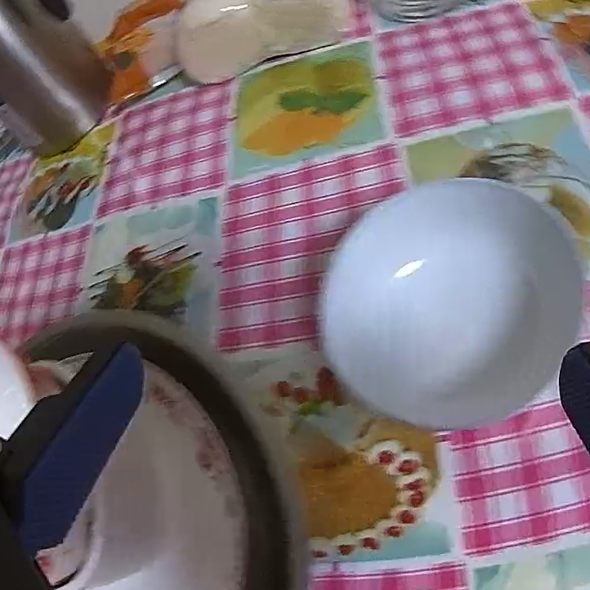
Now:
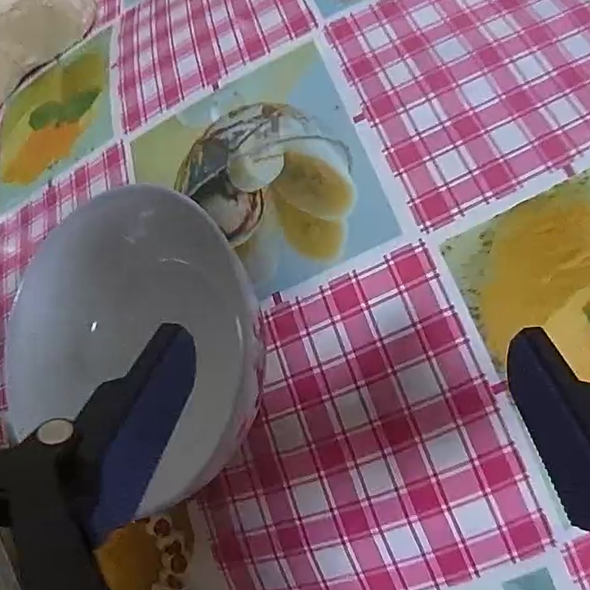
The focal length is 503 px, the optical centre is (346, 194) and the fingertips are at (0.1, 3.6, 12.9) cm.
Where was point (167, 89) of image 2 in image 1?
[441, 112]
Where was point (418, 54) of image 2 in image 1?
out of view
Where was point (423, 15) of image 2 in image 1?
out of view
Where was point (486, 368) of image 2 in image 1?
out of view
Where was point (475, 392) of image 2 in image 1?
out of view
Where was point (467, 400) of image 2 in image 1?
out of view
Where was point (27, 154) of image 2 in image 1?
[275, 129]
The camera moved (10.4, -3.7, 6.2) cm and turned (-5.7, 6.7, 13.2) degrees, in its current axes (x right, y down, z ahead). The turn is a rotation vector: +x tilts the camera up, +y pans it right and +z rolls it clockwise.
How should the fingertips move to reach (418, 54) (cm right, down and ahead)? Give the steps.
Same point in image 1: out of view, so can't triangulate
Estimated depth ~ 21.8 cm
Right of the camera ~ 3.2 cm
Down from the camera ~ -6.3 cm
From the fingertips = (right, down, depth) - fingertips = (3.2, -6.3, 21.8) - (0.1, 3.6, 12.9) = (3.1, -9.9, 8.9) cm
If I closed now, would that point be between the fingertips? no
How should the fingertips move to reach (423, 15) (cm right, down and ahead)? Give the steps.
Same point in image 1: out of view, so can't triangulate
Estimated depth ~ 22.8 cm
Right of the camera ~ 3.7 cm
Down from the camera ~ -8.6 cm
From the fingertips = (right, down, depth) - fingertips = (3.7, -8.6, 22.8) - (0.1, 3.6, 12.9) = (3.6, -12.2, 9.9) cm
If I closed now, would that point be between the fingertips? no
